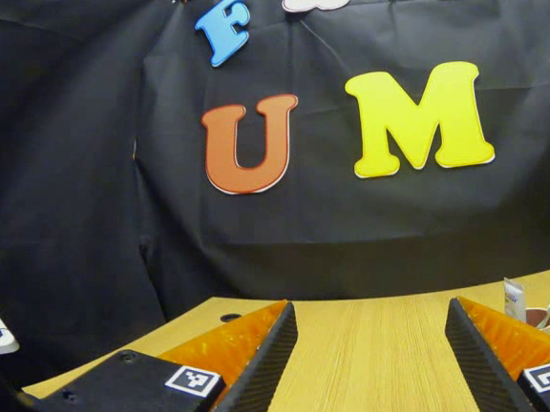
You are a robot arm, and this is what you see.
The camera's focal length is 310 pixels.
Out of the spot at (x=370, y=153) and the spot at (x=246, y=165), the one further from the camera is the spot at (x=246, y=165).
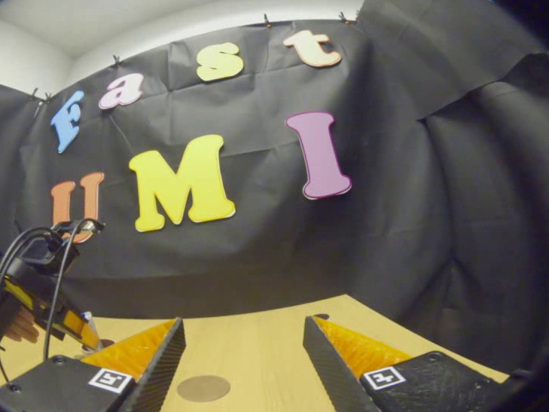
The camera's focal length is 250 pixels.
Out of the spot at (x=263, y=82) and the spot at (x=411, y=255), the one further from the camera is the spot at (x=263, y=82).
